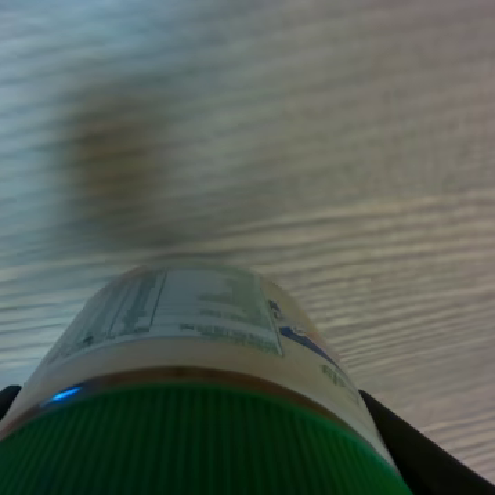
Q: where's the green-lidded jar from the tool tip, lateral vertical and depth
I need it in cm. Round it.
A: Right by 0 cm, up by 3 cm and back by 2 cm.
